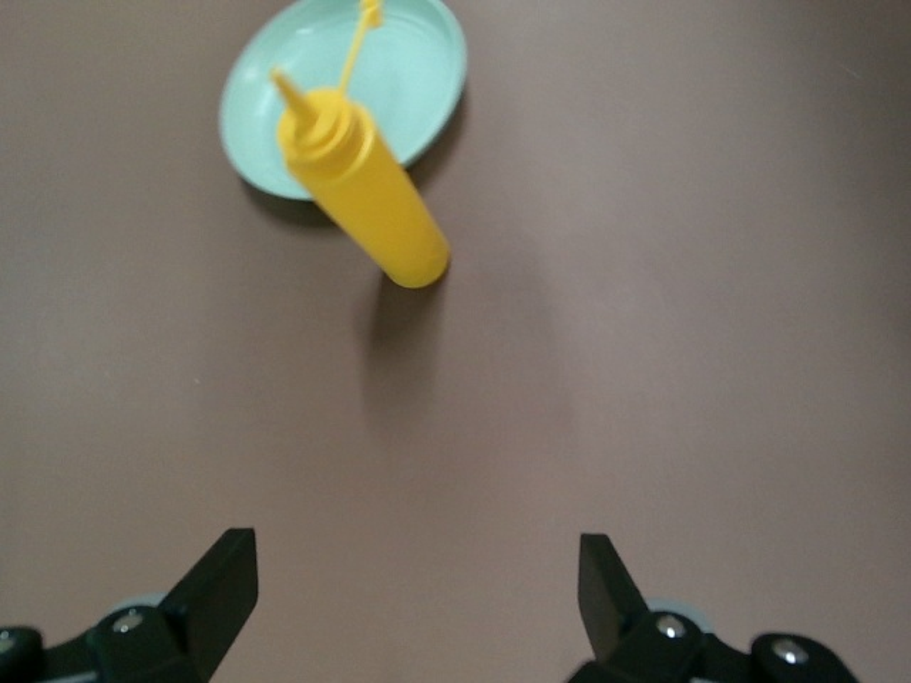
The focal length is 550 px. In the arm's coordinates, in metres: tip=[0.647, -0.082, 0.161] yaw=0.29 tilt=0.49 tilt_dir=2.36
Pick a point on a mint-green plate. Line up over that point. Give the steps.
Mint-green plate: pixel (413, 63)
Going straight down, the gripper lands at: (509, 531)
Error right in the image ≈ -0.058 m
Error up in the image ≈ 0.344 m
Image right, in the arm's axes = (cos(yaw), sin(yaw)) = (cos(0.29), sin(0.29)) = (0.958, 0.286)
Image up, in the arm's axes = (-sin(yaw), cos(yaw)) = (-0.286, 0.958)
Move = error right * image right + error up * image up = -0.058 * (0.958, 0.286) + 0.344 * (-0.286, 0.958) = (-0.154, 0.313) m
Target = tip + move = (0.647, -0.082) + (-0.154, 0.313) = (0.493, 0.231) m
Length of the move = sqrt((-0.154)^2 + 0.313^2) = 0.349 m
Lined up before the move (within 0.02 m)? 0.349 >= 0.02, so no
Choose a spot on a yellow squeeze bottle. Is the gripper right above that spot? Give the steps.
Yellow squeeze bottle: pixel (336, 152)
Going straight down, the gripper lands at: (509, 531)
Error right in the image ≈ -0.046 m
Error up in the image ≈ 0.161 m
Image right, in the arm's axes = (cos(yaw), sin(yaw)) = (cos(0.29), sin(0.29)) = (0.958, 0.286)
Image up, in the arm's axes = (-sin(yaw), cos(yaw)) = (-0.286, 0.958)
Move = error right * image right + error up * image up = -0.046 * (0.958, 0.286) + 0.161 * (-0.286, 0.958) = (-0.090, 0.141) m
Target = tip + move = (0.647, -0.082) + (-0.090, 0.141) = (0.557, 0.059) m
Length of the move = sqrt((-0.090)^2 + 0.141^2) = 0.167 m
Lined up (within 0.02 m)? 0.167 >= 0.02, so no
